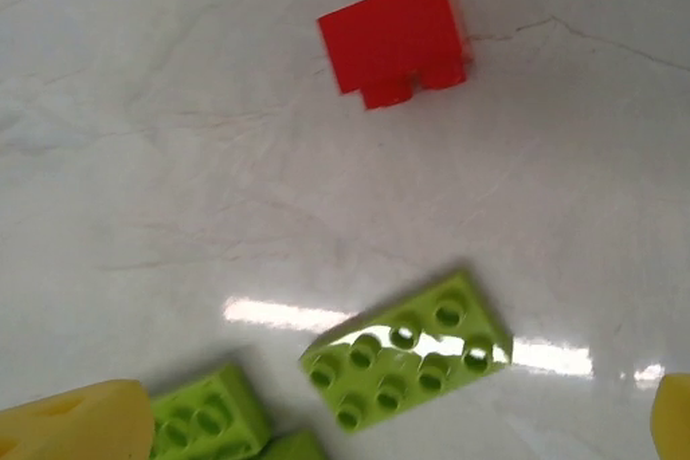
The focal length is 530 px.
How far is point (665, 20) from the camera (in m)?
0.136
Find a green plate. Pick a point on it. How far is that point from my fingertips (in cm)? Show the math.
Where the fingertips would meet: at (399, 405), depth: about 9.3 cm
Green plate: at (404, 353), depth: about 16.5 cm
Ahead = object depth - fingertip depth = 16.5 - 9.3 = 7.2 cm
Right of the fingertips: about 0.3 cm
Down from the fingertips: about 1.1 cm
Straight-line distance = sqrt(ahead^2 + right^2 + down^2) = sqrt(7.2^2 + 0.3^2 + 1.1^2) = 7.3 cm
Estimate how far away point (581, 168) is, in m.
0.149
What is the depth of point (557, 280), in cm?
15.8
